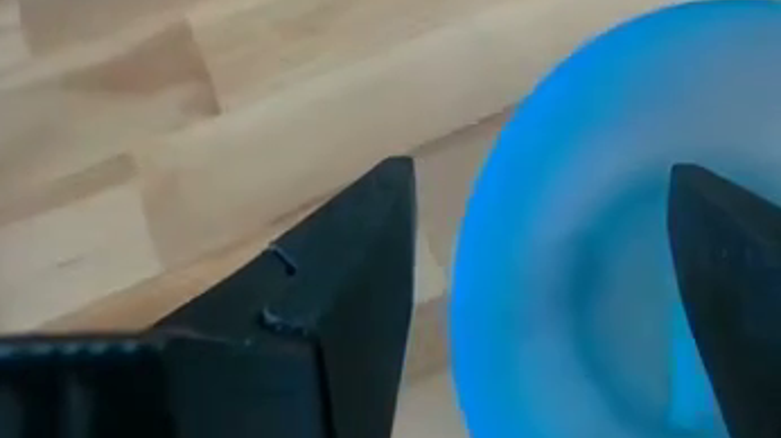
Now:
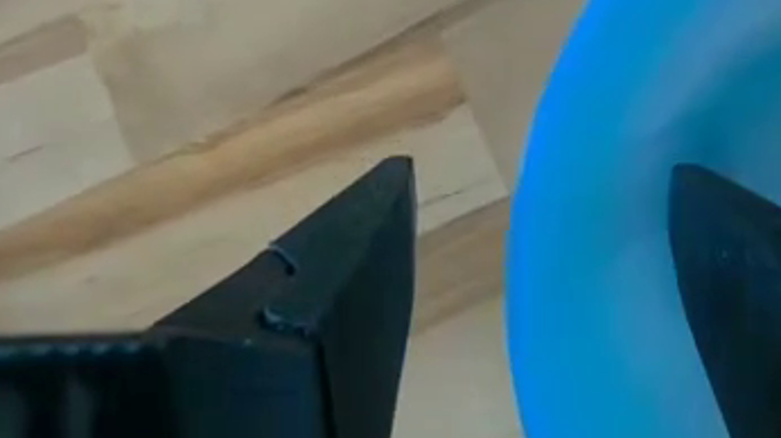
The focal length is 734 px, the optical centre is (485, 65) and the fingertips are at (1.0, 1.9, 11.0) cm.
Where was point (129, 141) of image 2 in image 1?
[159, 251]
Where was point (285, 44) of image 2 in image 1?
[284, 179]
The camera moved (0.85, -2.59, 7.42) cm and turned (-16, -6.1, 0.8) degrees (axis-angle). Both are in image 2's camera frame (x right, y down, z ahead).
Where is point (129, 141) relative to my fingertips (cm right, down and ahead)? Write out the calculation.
Same point in image 1: (159, 251)
Lens distortion: small
With the camera's turn undone = (159, 251) rotated by (16, 6.1, -0.8) degrees = (258, 43)
Disparity in x = 258 - 129 = 129 px
Pixels from centre = 258 - 485 = -227 px
Depth = (focal length * move right - pixels from centre * move ahead) / disparity = (734 * 0.85 - (-227) * 7.42) / 129 = (623.9 - (-1684.34)) / 129 = 2308.24 / 129 = 17.9 cm
Right of the camera = (x - centre x) * depth / focal length = (129 - 485) * 17.9 / 734 = -8.7 cm
Down from the camera = (y - centre y) * depth / focal length = (141 - 65) * 17.9 / 734 = 1.9 cm
Offset = (right, down, depth) - fingertips = (-8.7, 1.9, 17.9) - (1.0, 1.9, 11.0) = (-9.7, 0.0, 6.9) cm
Between the fingers? no
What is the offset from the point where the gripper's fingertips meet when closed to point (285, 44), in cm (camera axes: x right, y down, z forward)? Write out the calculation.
Same point in image 1: (284, 179)
Lens distortion: small
With the camera's turn undone = (284, 179) rotated by (16, 6.1, -0.8) degrees = (367, -26)
Disparity in x = 367 - 285 = 82 px
Pixels from centre = 367 - 485 = -118 px
Depth = (focal length * move right - pixels from centre * move ahead) / disparity = (734 * 0.85 - (-118) * 7.42) / 82 = (623.9 - (-875.56)) / 82 = 1499.46 / 82 = 18.3 cm
Right of the camera = (x - centre x) * depth / focal length = (285 - 485) * 18.3 / 734 = -5.0 cm
Down from the camera = (y - centre y) * depth / focal length = (44 - 65) * 18.3 / 734 = -0.5 cm
Offset = (right, down, depth) - fingertips = (-5.0, -0.5, 18.3) - (1.0, 1.9, 11.0) = (-6.0, -2.4, 7.3) cm
Between the fingers? no
